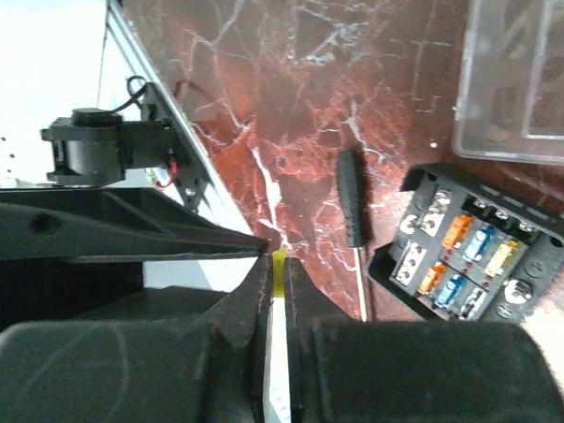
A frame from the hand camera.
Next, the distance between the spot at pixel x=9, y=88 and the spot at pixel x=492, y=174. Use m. Approximately 0.771 m.
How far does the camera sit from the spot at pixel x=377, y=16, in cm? 24.9 cm.
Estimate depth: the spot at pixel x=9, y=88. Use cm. 64.8 cm, roughly.
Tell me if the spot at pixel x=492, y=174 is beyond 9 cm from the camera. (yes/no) Yes.
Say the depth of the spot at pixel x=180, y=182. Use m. 0.503 m from the camera.
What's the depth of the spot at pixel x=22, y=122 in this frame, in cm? Depth: 70.6 cm.
